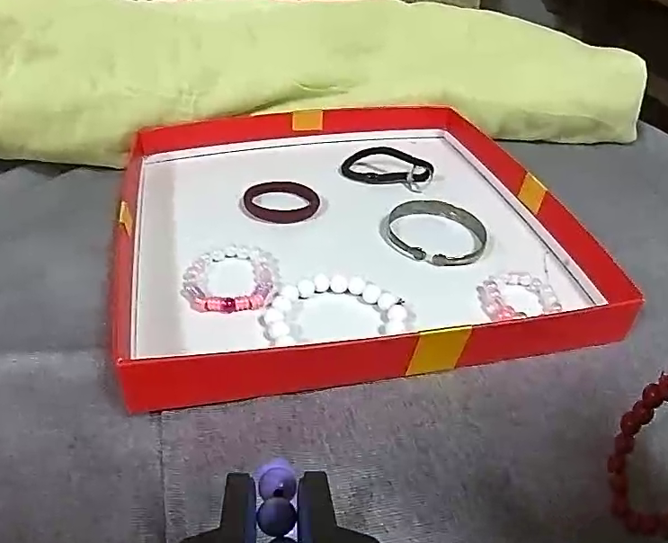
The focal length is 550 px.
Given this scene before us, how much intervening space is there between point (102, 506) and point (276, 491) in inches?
4.10

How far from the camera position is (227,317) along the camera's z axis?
0.269 m

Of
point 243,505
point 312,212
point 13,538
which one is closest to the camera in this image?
point 243,505

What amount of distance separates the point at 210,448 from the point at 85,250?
17.7 centimetres

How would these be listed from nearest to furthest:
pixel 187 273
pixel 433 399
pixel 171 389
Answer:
pixel 171 389 → pixel 433 399 → pixel 187 273

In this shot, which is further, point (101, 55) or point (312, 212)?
point (101, 55)

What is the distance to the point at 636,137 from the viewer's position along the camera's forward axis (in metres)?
0.579

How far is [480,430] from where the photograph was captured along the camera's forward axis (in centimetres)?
22.6

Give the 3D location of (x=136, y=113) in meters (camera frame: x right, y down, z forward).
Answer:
(-0.149, -0.126, 0.398)

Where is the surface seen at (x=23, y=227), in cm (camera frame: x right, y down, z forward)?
(-21.4, -3.6, 34.1)

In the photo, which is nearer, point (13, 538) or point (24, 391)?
point (13, 538)

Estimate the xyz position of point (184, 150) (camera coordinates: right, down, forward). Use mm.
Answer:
(-117, -99, 425)

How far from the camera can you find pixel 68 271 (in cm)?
30.5

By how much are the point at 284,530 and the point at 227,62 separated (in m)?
0.399

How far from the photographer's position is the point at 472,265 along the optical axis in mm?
319

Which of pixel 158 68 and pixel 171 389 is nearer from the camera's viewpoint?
pixel 171 389

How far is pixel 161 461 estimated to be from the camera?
0.671 feet

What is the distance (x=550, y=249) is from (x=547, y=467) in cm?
17.2

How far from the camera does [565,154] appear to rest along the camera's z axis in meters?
0.506

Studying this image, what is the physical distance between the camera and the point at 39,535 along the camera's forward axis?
169 millimetres

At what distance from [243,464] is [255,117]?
30.2 centimetres

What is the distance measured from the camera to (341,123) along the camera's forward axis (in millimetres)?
451

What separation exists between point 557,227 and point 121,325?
0.269 m
